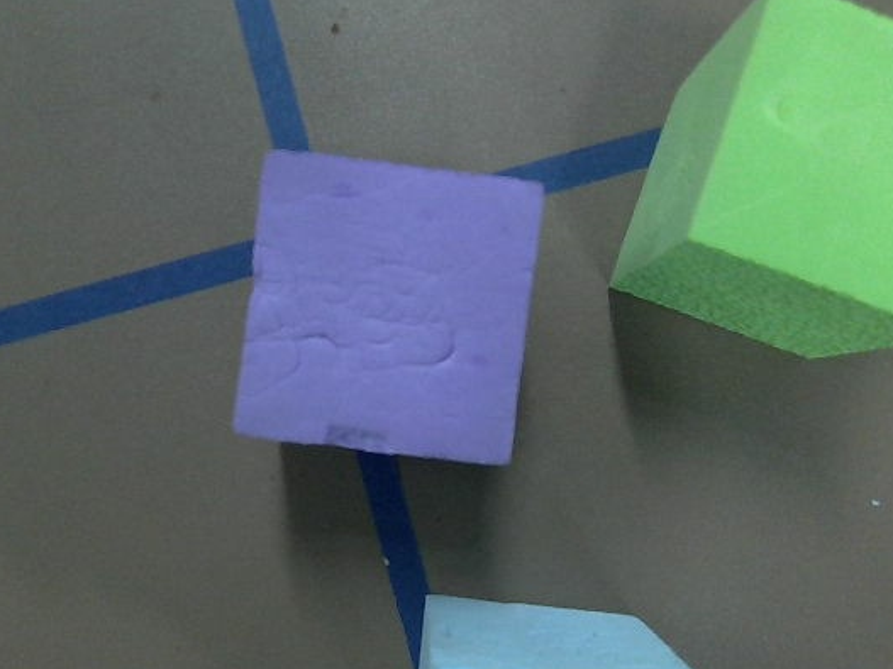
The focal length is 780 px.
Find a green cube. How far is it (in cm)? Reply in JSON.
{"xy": [795, 224], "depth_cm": 16.1}
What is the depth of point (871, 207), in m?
0.161
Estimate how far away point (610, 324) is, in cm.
22.0
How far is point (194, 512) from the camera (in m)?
0.218
